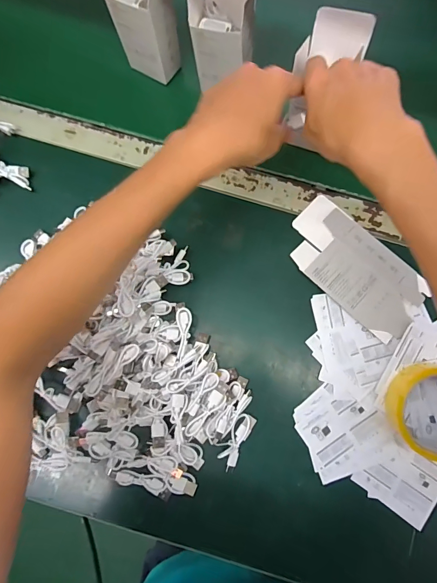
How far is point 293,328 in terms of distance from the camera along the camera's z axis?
1.398 feet

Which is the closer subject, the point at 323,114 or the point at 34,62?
the point at 323,114

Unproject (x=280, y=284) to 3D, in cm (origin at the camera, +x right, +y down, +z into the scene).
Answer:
(8.0, -0.8, 43.8)

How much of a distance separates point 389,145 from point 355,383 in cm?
25.8

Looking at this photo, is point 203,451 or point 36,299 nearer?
point 36,299

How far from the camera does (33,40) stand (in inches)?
25.12

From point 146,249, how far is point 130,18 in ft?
0.920

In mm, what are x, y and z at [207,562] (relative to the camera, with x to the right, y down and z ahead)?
(-11, 351, 468)

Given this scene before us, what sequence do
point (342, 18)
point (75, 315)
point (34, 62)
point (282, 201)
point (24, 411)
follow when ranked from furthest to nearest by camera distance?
point (34, 62)
point (282, 201)
point (342, 18)
point (75, 315)
point (24, 411)

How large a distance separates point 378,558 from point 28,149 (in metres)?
0.642

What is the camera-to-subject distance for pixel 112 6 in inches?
17.17

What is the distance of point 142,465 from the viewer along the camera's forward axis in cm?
39.5

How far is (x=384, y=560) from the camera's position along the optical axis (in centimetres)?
37.3

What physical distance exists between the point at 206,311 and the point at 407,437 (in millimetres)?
255

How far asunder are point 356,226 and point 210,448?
318mm

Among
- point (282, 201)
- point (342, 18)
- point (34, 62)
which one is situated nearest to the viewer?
point (342, 18)

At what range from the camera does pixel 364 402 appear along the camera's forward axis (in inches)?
15.54

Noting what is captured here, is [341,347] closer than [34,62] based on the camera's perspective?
Yes

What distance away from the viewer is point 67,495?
39.9cm

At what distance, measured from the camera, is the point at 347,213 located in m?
0.448

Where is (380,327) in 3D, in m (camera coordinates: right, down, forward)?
(0.195, 0.043, 0.410)

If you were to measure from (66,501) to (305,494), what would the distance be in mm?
256

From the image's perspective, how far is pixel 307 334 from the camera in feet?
1.386
